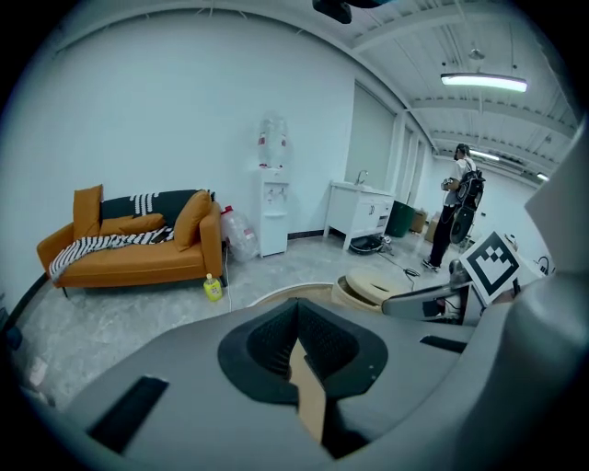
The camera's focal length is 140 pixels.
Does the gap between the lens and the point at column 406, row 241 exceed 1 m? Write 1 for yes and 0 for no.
1
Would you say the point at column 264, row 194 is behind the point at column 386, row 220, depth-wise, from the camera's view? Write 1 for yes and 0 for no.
0
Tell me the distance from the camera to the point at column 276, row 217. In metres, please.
approximately 1.33 m
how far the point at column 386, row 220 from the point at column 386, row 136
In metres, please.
approximately 1.85 m
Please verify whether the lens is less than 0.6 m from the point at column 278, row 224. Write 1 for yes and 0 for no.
0
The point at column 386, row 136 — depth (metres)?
approximately 2.27 m
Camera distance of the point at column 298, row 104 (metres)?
approximately 1.24 m
